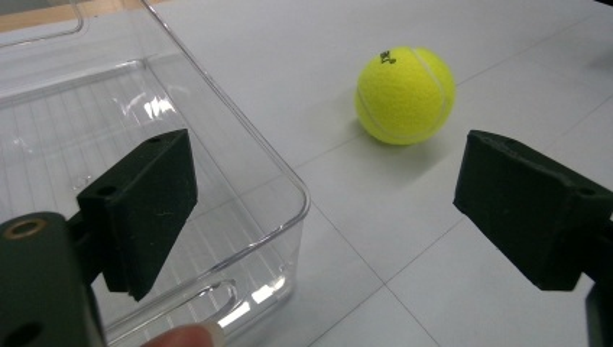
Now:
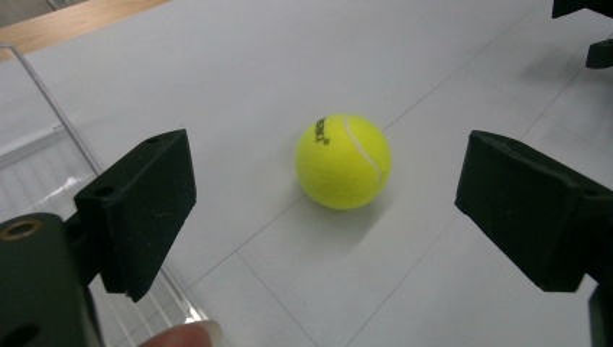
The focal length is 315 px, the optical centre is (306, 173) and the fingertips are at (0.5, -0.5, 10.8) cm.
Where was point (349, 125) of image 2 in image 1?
[415, 50]
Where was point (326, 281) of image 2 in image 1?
[380, 208]
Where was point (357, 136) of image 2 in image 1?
[424, 58]
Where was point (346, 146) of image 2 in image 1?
[413, 64]
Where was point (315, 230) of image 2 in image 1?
[371, 164]
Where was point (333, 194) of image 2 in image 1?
[396, 114]
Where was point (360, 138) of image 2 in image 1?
[427, 60]
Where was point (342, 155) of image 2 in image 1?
[408, 72]
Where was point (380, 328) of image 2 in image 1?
[439, 259]
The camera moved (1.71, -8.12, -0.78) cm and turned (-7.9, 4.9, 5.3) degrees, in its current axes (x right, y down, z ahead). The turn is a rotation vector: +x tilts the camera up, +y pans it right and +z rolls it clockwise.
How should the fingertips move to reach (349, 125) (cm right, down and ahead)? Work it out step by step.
Match in image 1: (415, 50)
Lens distortion: small
Without the rotation = (415, 50) rotated by (7.9, -4.9, -5.3) degrees = (378, -8)
Shift in y = -8 − 125 = -133 px
Pixels from centre = -8 − 173 = -181 px
Depth = (focal length × move down − pixels from centre × move ahead) / shift = (315 × (-8.12) − (-181) × (-0.78)) / (-133) = (-2557.8 − 141.18) / (-133) = -2698.98 / (-133) = 20.3 cm
Right of the camera = (x − centre x) × depth / focal length = (349 − 306) × 20.3 / 315 = 2.8 cm
Down from the camera = (y − centre y) × depth / focal length = (125 − 173) × 20.3 / 315 = -3.1 cm
From the fingertips = (right, down, depth) − fingertips = (2.8, -3.1, 20.3) − (0.5, -0.5, 10.8) = (2.3, -2.6, 9.5) cm
If I closed now, would that point be between the fingertips? no
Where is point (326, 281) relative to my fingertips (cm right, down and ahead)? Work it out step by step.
Match in image 1: (380, 208)
Lens distortion: small
Without the rotation = (380, 208) rotated by (7.9, -4.9, -5.3) degrees = (353, 159)
Shift in y = 159 − 281 = -122 px
Pixels from centre = 159 − 173 = -14 px
Depth = (focal length × move down − pixels from centre × move ahead) / shift = (315 × (-8.12) − (-14) × (-0.78)) / (-122) = (-2557.8 − 10.92) / (-122) = -2568.72 / (-122) = 21.1 cm
Right of the camera = (x − centre x) × depth / focal length = (326 − 306) × 21.1 / 315 = 1.3 cm
Down from the camera = (y − centre y) × depth / focal length = (281 − 173) × 21.1 / 315 = 7.2 cm
From the fingertips = (right, down, depth) − fingertips = (1.3, 7.2, 21.1) − (0.5, -0.5, 10.8) = (0.8, 7.7, 10.3) cm
If I closed now, would that point be between the fingertips? no
